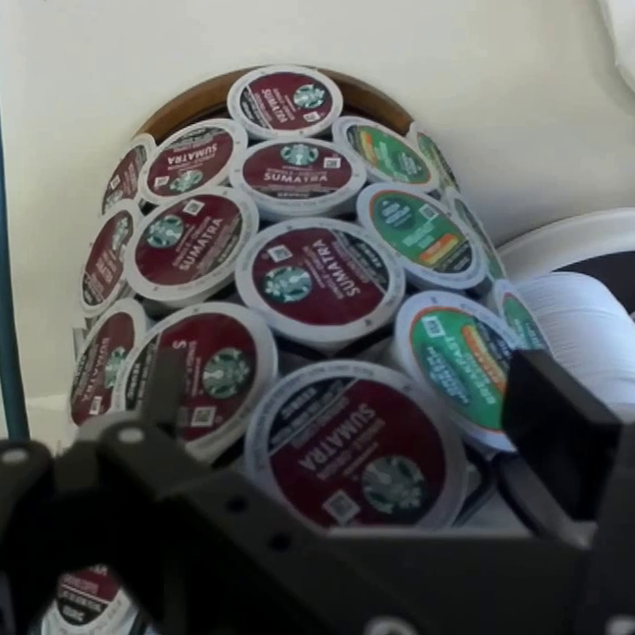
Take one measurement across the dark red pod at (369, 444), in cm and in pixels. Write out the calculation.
Real span ≈ 5.1 cm
Endpoints: (245, 446), (462, 444)
Apparent span = √((462 − 245)² + (446 − 444)²) = 217 px
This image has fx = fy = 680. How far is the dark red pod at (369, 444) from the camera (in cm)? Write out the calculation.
Depth = focal length × real span / apparent span = 680 × 5.1 / 217 = 16.0 cm
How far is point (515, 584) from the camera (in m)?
0.087
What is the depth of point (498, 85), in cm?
35.0
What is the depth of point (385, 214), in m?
0.235
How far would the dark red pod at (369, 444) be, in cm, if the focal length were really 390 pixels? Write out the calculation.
Depth = focal length × real span / apparent span = 390 × 5.1 / 217 = 9.2 cm
